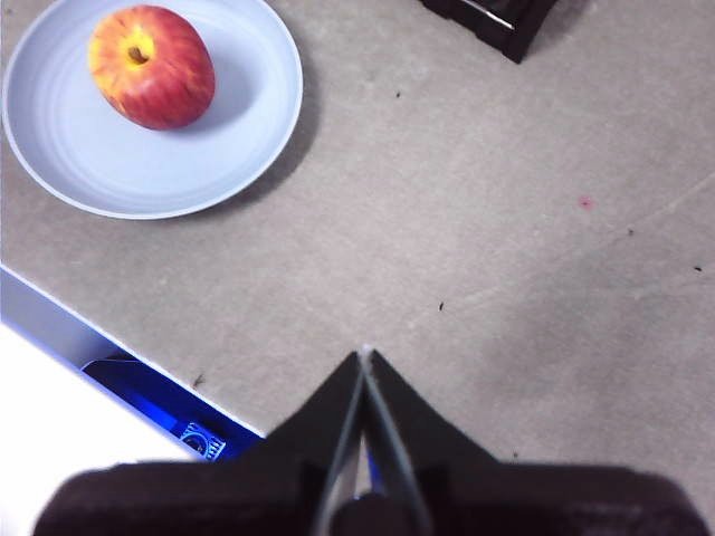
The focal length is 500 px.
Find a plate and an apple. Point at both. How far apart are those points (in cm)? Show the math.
Plate: at (225, 134), depth ≈ 36.4 cm
Apple: at (152, 67), depth ≈ 29.0 cm
Offset in the image plane ≈ 2.8 cm
Depth offset = 36.4 - 29.0 = 7.4 cm
Total distance = √(offset in the image plane² + depth offset²) = √(2.8² + 7.4²) = 7.9 cm
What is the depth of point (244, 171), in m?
0.346
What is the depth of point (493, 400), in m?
0.325
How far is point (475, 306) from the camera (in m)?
0.341
